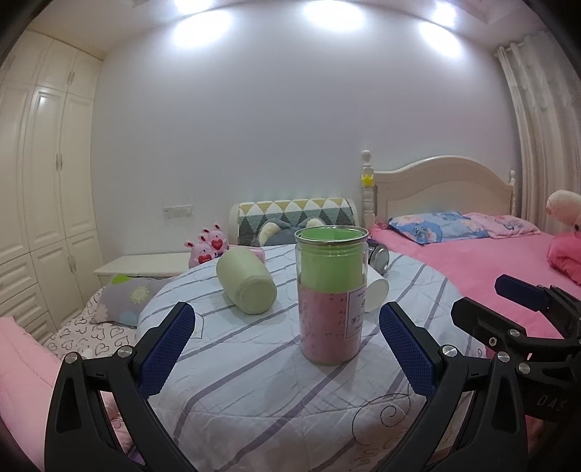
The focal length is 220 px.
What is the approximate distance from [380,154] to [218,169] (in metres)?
1.063

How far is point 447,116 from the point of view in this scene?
1202mm

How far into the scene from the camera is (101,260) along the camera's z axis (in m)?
1.506

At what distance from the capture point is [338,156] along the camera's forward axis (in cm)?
131.6

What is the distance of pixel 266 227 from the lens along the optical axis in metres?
1.155

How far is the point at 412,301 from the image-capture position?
0.930 ft

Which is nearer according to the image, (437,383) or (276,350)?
(437,383)

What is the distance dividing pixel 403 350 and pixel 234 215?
1256 mm

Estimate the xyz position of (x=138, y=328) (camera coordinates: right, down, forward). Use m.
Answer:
(-0.224, 0.135, 0.267)

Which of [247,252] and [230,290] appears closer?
[230,290]

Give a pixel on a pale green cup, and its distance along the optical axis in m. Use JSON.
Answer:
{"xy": [247, 281], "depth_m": 0.285}

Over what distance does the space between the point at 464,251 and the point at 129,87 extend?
8.327ft

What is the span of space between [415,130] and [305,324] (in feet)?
5.282

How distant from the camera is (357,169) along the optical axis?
133.0cm

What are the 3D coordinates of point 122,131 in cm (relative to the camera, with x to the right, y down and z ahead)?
(-129.6, -85.6, 127.6)

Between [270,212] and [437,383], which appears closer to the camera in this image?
[437,383]

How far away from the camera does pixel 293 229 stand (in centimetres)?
112.1

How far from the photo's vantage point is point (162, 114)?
125.5 centimetres
